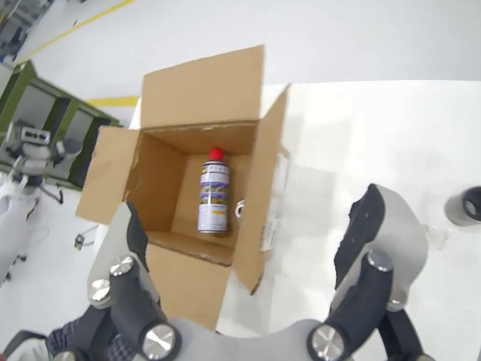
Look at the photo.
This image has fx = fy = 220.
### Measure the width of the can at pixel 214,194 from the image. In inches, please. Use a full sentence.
The true width of the can at pixel 214,194 is 2.4 in.

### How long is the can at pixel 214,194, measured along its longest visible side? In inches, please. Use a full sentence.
The longest visible dimension of the can at pixel 214,194 is 7.7 in.

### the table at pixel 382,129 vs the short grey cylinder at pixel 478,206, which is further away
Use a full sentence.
Between the table at pixel 382,129 and the short grey cylinder at pixel 478,206, the one lying at greater depth is the table.

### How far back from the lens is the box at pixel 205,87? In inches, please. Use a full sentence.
The distance from the camera to the box at pixel 205,87 is 15.9 in.

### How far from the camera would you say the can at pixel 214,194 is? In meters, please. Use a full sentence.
Relative to the camera, the can at pixel 214,194 sits at a depth of 0.486 m.

